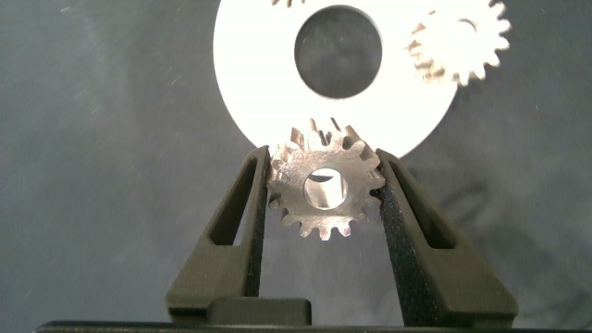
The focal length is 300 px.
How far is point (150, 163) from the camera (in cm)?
19.2
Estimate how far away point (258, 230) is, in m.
0.088
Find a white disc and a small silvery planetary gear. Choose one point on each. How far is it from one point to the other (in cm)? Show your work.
White disc: pixel (393, 114), depth ≈ 17.9 cm
Small silvery planetary gear: pixel (331, 198), depth ≈ 11.2 cm
Gap across the image ≈ 6.2 cm
Depth gap = 17.9 − 11.2 = 6.7 cm
Distance = √(gap across the image² + depth gap²) = √(6.2² + 6.7²) = 9.1 cm
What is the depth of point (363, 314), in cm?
21.9
